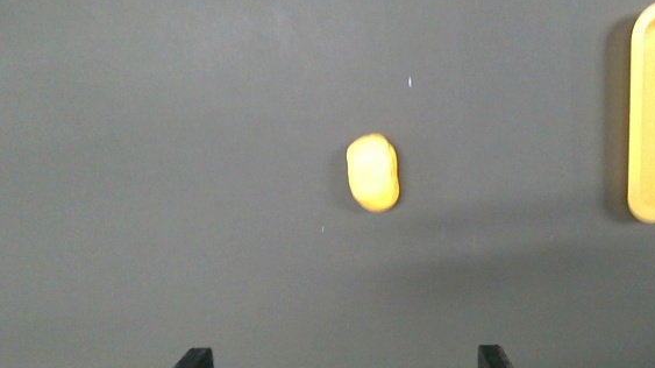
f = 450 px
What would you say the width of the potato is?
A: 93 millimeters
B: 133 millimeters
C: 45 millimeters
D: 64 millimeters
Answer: D: 64 millimeters
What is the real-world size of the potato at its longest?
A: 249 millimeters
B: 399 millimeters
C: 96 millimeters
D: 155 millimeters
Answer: C: 96 millimeters
